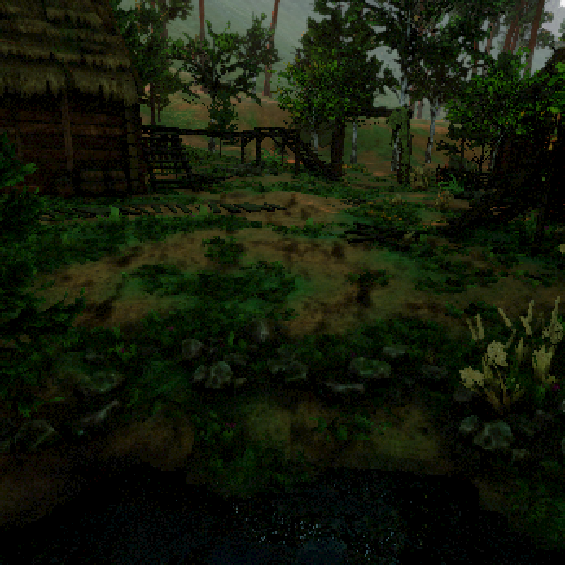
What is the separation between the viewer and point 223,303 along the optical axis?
8.61 metres

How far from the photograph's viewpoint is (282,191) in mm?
18326

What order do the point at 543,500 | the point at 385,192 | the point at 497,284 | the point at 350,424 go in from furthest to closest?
the point at 385,192 → the point at 497,284 → the point at 350,424 → the point at 543,500

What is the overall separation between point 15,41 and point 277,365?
49.1 ft

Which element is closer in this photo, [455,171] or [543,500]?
[543,500]

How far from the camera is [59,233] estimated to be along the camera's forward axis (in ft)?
38.1

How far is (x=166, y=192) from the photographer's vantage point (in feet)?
64.1

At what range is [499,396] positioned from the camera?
5776mm

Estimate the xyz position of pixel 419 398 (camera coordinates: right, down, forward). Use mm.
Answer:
(1774, 1504, 6536)

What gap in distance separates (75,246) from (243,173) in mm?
12272

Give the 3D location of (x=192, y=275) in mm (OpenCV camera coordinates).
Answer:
(-1634, -86, 9792)

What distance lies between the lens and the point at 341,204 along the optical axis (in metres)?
17.3

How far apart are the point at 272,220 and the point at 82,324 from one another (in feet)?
24.4

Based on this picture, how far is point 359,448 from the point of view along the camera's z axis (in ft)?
18.9

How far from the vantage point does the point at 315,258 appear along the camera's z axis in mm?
10651

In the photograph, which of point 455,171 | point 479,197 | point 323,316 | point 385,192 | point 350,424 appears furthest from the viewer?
point 455,171

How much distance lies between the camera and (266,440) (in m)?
5.66

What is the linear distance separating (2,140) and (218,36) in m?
31.5

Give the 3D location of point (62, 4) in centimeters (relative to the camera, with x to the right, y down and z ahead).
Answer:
(-702, -888, 1806)

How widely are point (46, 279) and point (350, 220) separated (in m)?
8.14

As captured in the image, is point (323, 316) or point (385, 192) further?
point (385, 192)

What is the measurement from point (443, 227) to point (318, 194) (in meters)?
7.46
